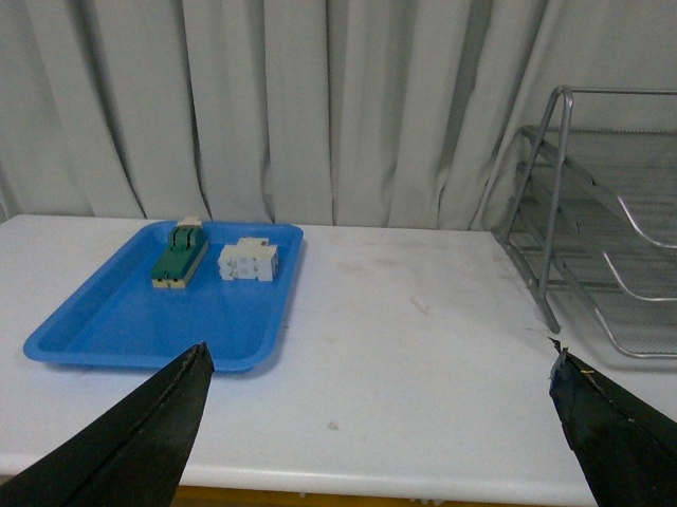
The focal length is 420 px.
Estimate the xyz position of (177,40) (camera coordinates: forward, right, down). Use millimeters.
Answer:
(591, -227, -310)

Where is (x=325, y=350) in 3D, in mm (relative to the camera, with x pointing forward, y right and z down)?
(479, -15, 103)

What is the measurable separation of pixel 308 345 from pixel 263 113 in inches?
14.43

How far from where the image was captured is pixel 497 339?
499 millimetres

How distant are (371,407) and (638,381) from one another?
0.948ft

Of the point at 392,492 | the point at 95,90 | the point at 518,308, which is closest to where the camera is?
the point at 392,492

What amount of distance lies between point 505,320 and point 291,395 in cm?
28.4

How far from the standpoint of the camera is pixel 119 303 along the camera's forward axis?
1.810 ft

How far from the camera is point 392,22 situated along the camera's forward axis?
1.842ft

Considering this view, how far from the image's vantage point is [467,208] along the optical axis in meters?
0.72

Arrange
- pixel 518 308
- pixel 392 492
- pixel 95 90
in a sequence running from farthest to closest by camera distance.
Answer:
pixel 95 90 → pixel 518 308 → pixel 392 492

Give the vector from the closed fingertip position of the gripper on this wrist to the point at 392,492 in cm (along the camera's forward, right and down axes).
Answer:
(25.3, 3.7, 17.6)

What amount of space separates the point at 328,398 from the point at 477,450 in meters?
0.14

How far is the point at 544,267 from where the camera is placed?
21.70 inches

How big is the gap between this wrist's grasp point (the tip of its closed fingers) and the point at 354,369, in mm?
367

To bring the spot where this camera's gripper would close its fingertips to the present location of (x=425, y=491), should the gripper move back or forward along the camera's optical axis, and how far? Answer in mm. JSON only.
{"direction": "forward", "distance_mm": 250}

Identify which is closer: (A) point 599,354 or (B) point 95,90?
(A) point 599,354

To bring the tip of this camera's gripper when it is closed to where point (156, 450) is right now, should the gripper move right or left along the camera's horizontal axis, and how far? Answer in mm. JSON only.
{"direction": "left", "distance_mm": 42}

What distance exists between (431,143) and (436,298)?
0.800 ft

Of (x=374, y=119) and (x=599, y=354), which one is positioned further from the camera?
(x=374, y=119)

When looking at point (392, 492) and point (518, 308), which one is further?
point (518, 308)

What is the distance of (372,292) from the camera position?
0.58 metres

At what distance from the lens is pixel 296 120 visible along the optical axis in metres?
0.64

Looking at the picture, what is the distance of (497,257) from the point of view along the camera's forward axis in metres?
0.67

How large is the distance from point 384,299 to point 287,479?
271mm

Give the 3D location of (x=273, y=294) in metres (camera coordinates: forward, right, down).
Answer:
(0.573, -0.088, 0.047)

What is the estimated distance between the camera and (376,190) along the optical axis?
0.71m
